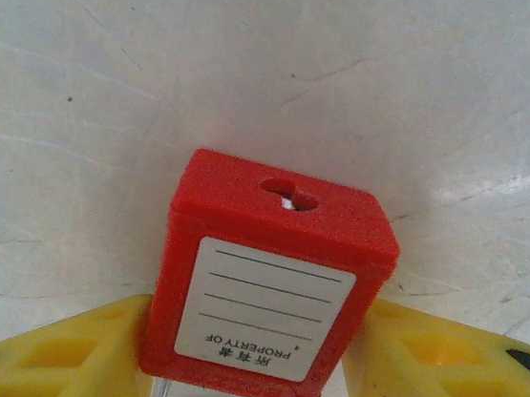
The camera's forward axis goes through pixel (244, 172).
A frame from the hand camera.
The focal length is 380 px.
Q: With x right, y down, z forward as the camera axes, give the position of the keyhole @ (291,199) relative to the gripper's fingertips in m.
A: (0.008, -0.030, -0.020)
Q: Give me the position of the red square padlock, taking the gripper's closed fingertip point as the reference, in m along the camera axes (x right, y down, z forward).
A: (0.005, -0.021, -0.031)
